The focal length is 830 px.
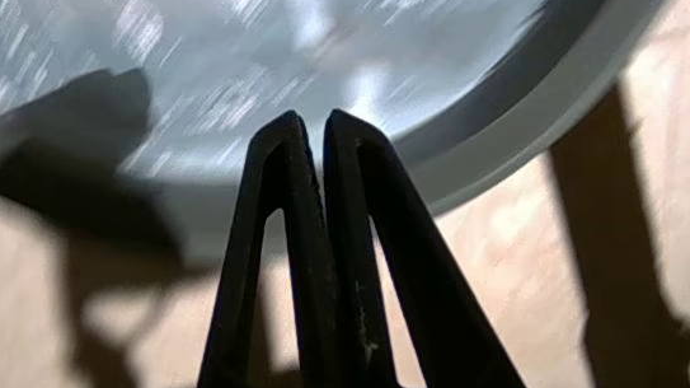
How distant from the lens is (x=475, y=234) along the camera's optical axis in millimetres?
637

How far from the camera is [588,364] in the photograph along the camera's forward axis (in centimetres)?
75.9

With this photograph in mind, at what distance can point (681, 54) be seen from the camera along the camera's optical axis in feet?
2.337

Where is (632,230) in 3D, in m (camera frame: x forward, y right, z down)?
(0.739, 0.240, 0.031)

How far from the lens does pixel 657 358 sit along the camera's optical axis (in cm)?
81.4

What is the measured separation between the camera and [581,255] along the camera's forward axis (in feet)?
2.334

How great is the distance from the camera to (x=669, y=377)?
834 millimetres

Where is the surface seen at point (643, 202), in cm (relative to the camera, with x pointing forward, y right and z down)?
(73.8, 25.0, 0.7)

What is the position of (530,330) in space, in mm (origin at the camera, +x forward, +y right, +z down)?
(704, 148, 111)

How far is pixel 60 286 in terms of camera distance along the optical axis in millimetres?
464

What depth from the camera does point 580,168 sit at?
680 millimetres

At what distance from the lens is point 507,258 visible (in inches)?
26.16
